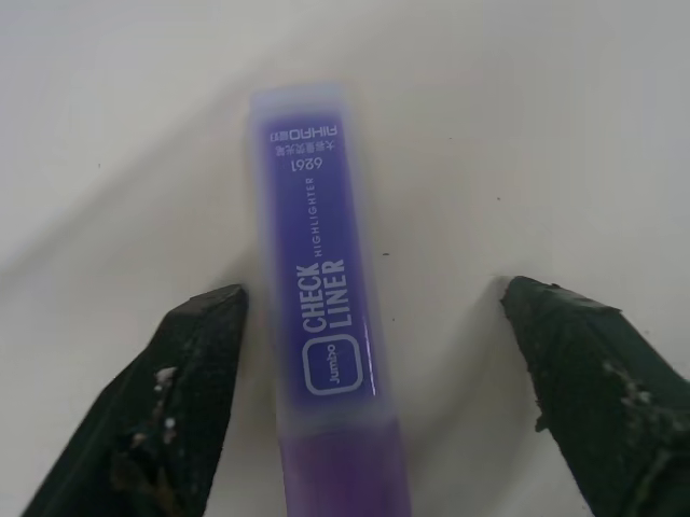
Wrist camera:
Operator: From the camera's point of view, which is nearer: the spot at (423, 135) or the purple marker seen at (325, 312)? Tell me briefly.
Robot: the purple marker seen at (325, 312)
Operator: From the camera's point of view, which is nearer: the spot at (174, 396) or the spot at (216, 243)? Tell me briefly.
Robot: the spot at (174, 396)
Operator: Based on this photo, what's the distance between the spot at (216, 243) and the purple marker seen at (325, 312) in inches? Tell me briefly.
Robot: About 1.4 inches, straight-line.
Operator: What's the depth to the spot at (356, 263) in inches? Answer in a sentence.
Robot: The camera is 3.6 inches from the spot at (356, 263).
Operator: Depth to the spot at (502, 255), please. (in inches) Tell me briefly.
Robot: Around 4.1 inches.
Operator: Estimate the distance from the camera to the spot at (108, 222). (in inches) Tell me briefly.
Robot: Somewhere near 4.2 inches.
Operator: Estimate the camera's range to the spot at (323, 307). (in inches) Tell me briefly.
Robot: Around 3.5 inches.
